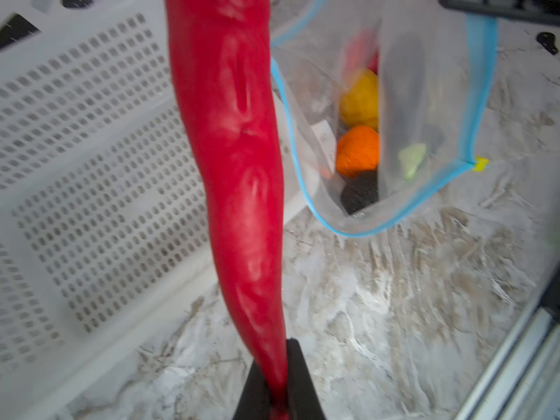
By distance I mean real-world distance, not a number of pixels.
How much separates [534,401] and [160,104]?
62.5 cm

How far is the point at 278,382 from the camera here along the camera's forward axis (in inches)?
2.73

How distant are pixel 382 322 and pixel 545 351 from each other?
240 millimetres

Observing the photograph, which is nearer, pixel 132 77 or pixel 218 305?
pixel 218 305

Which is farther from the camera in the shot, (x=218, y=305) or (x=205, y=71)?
(x=218, y=305)

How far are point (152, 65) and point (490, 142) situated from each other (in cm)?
50.8

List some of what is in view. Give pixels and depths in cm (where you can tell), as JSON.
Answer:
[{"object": "zip-top bag", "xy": [417, 91]}, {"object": "chili", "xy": [235, 145], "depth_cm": 5.8}]

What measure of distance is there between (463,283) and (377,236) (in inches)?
5.41

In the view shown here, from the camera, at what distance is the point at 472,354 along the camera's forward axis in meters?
0.31

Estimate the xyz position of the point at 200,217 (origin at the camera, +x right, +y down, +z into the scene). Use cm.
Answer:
(-10.3, 1.0, 30.3)

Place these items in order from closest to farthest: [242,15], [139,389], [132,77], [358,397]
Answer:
1. [242,15]
2. [139,389]
3. [358,397]
4. [132,77]

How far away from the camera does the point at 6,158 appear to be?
0.27m

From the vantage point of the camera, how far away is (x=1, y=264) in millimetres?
249

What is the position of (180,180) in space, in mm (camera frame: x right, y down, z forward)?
(-130, -35, 306)

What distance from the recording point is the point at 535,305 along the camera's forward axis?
1.109ft

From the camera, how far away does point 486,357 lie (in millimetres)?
315

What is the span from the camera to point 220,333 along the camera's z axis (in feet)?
0.92

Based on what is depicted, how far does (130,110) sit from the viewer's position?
31.1 cm
